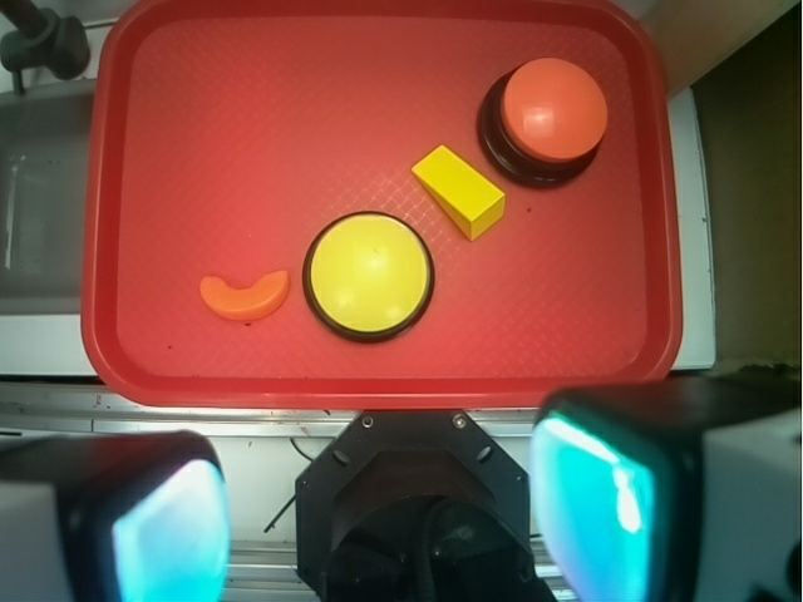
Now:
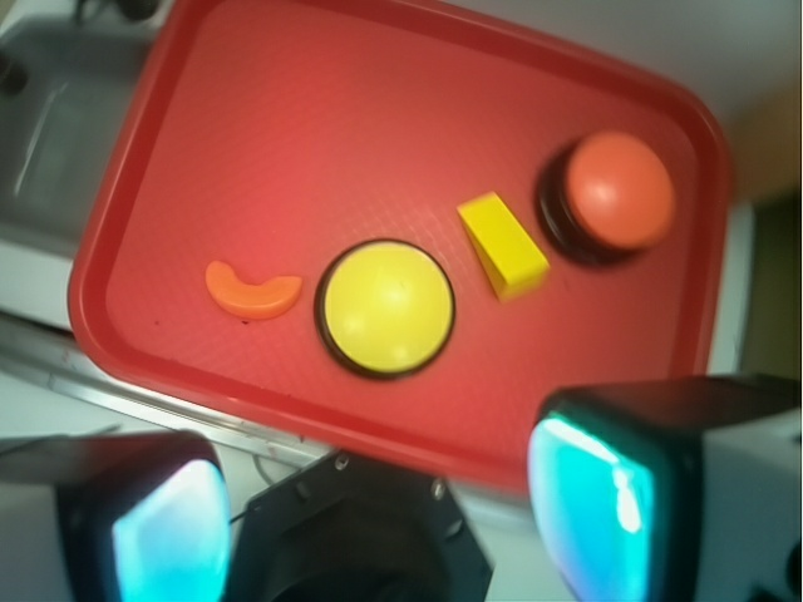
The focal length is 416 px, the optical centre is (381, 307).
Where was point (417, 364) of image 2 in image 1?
[411, 317]
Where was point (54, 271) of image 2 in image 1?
[64, 328]
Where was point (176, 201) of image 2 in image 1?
[155, 233]
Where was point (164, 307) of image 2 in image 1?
[173, 331]
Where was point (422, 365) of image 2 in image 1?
[416, 317]
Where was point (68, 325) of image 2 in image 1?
[91, 371]
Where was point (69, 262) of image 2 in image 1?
[76, 315]
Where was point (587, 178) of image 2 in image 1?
[524, 108]
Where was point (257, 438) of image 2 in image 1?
[289, 422]
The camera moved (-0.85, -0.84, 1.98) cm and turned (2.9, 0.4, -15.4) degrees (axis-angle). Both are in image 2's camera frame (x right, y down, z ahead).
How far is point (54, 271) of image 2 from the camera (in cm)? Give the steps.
Same point in image 1: (64, 328)
Lens distortion: too large to triangulate
Depth: about 26.2 cm
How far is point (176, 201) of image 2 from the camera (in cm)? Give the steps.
Same point in image 1: (155, 233)
Lens distortion: small
With the camera's turn undone = (155, 233) rotated by (-2.9, -0.4, 15.4) degrees = (179, 197)
Disparity in y = 197 - 201 = -4 px, too small to triangulate
Depth: about 26.3 cm
